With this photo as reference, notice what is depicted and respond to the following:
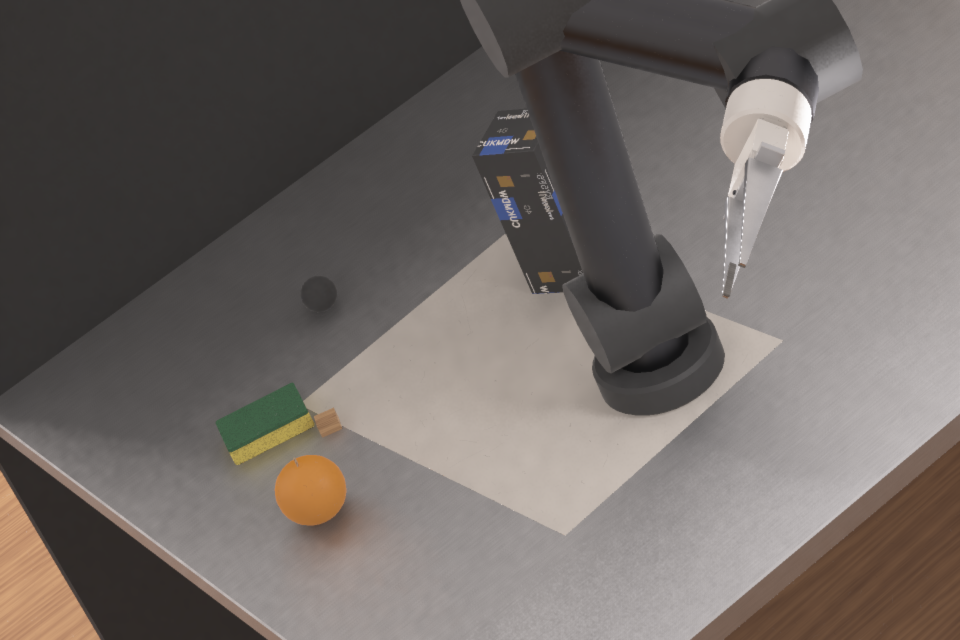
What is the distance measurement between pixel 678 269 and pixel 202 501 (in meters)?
0.563

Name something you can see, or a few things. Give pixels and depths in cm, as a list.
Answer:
- sponge (264, 423): 301.5 cm
- ball (318, 293): 316.0 cm

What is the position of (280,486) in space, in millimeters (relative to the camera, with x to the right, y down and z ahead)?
(-195, 162, 2863)

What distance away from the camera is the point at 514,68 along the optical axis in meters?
2.488

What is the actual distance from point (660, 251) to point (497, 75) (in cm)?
70.7

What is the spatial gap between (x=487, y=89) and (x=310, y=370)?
1.634 feet

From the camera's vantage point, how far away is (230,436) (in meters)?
3.019

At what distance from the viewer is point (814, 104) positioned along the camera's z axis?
2.452 meters

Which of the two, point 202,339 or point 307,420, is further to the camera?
point 202,339

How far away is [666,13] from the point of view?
8.103 ft

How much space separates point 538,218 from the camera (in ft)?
9.822

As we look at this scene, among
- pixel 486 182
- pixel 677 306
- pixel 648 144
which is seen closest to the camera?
pixel 677 306

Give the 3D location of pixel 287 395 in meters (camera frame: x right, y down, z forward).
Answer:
(-0.199, 0.078, 3.040)

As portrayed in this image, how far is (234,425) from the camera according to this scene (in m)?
3.032

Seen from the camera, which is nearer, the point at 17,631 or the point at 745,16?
the point at 745,16

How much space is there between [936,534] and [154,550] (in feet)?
3.433

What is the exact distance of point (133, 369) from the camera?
3231 millimetres

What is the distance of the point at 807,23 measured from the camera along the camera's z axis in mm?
2459
